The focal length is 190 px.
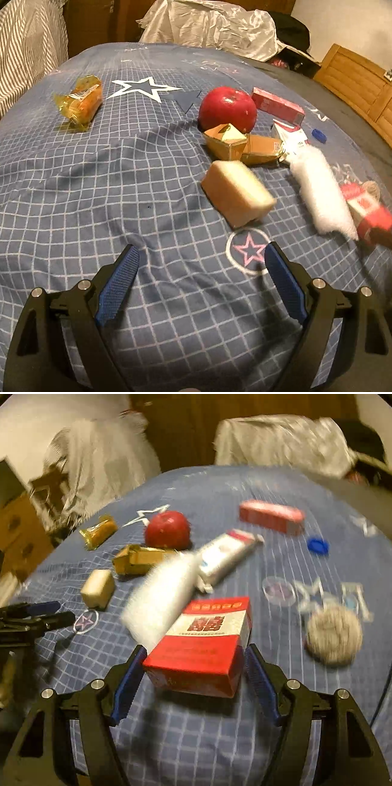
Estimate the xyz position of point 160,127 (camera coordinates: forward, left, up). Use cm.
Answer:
(20.4, 4.2, 8.1)

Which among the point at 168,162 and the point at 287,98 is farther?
the point at 287,98

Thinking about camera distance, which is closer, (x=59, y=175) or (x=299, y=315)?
(x=299, y=315)

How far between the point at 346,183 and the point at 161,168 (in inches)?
12.32

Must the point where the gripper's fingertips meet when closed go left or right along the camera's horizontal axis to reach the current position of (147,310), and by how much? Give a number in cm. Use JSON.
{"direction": "left", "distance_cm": 3.4}

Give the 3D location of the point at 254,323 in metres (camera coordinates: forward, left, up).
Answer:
(0.093, -0.037, -0.081)

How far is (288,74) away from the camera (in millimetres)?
961

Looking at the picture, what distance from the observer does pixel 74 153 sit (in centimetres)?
16.3

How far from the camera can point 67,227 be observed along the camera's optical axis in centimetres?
11.4

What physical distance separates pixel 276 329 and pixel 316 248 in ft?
0.286

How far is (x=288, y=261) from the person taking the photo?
3.38 inches

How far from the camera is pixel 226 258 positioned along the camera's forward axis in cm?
12.4

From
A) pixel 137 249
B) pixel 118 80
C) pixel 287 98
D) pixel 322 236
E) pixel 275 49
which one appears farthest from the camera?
pixel 275 49

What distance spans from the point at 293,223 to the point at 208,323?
0.117 metres

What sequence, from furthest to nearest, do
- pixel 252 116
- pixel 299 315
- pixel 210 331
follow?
pixel 252 116 → pixel 210 331 → pixel 299 315

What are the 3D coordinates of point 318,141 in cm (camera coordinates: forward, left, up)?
(32.4, -26.2, 11.9)

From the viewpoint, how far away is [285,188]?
18.7 cm

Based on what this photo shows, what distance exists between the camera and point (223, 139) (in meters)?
0.169

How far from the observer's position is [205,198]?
155mm

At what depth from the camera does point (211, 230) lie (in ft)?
0.452

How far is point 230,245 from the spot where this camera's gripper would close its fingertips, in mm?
21

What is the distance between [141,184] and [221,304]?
11.3 centimetres

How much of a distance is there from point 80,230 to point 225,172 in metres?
0.117

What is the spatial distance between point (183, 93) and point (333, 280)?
14.52 inches

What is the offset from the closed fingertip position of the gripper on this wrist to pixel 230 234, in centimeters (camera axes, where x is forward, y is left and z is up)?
(0.8, -2.2, 0.8)

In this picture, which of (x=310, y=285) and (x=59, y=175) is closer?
(x=310, y=285)

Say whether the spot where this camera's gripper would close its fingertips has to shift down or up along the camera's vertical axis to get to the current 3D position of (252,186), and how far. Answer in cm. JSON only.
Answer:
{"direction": "up", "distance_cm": 4.4}
